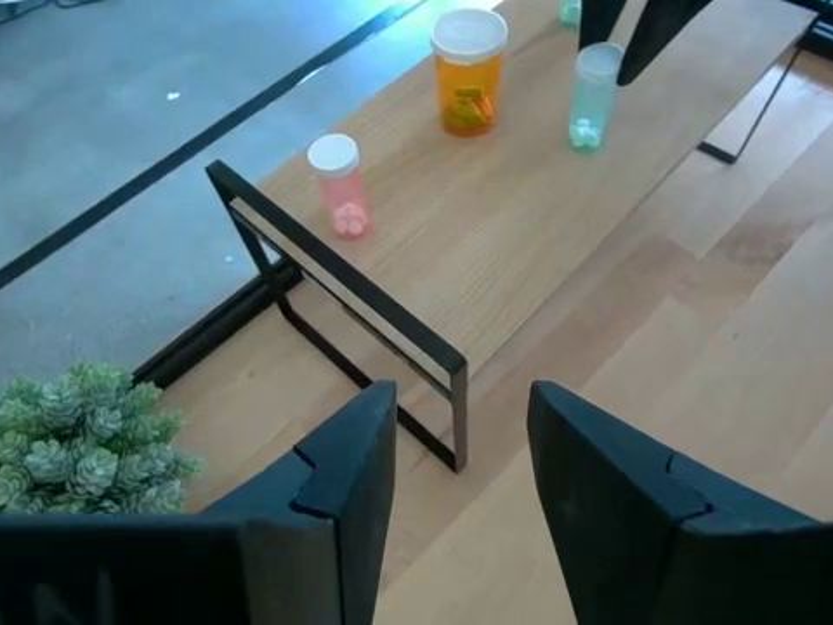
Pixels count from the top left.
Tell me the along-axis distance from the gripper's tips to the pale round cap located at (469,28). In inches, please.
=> 10.6 inches
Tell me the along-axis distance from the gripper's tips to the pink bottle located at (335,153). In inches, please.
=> 8.1 inches
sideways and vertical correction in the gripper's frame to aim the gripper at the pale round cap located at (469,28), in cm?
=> 2.6 centimeters to the right, 10.3 centimeters up
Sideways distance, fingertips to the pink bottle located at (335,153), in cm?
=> 4.8 centimeters to the left
